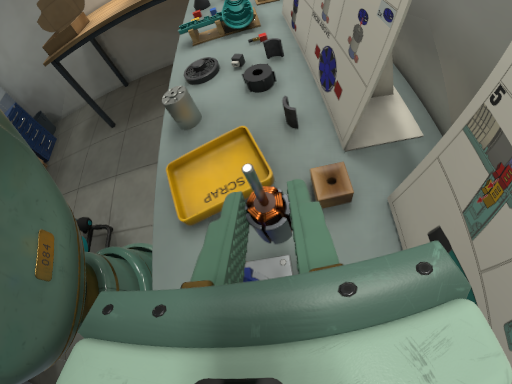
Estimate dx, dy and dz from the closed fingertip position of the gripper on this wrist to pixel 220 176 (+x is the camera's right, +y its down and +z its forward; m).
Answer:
(-0.053, -0.025, 0.174)

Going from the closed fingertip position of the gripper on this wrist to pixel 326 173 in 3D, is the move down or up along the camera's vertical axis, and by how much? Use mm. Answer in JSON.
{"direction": "up", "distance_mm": 25}

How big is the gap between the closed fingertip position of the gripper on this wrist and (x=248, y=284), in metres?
0.090

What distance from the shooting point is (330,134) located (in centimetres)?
32.1

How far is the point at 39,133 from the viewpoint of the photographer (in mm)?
1761

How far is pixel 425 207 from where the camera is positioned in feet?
0.643

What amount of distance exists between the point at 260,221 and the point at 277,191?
0.019m

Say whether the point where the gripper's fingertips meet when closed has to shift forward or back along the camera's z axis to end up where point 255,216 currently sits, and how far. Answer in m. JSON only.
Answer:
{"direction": "back", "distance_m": 0.019}

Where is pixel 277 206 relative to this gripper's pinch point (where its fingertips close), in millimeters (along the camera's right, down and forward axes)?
(4, 3, -19)

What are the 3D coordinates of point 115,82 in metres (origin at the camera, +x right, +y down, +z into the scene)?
(-1.309, -1.020, 1.968)

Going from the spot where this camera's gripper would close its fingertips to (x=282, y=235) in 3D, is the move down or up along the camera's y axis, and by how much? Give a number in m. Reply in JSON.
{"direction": "down", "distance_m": 0.021}

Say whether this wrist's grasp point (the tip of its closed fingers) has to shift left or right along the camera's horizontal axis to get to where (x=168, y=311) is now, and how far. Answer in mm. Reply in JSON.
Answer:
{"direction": "left", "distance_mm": 31}

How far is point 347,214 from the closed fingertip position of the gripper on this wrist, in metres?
0.153

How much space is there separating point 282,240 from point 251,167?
0.234 feet

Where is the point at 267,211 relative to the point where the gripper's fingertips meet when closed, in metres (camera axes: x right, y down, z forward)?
(-0.001, 0.005, -0.019)

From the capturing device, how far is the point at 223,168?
1.086ft

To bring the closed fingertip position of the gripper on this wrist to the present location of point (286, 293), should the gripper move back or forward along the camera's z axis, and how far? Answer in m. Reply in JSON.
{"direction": "back", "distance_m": 0.093}

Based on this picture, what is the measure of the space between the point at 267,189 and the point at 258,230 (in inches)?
0.93

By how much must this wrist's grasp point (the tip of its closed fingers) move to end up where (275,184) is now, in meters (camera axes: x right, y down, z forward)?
(0.017, -0.014, 0.155)

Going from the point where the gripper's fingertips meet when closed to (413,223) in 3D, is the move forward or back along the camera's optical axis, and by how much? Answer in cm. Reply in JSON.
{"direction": "forward", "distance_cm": 6.3}
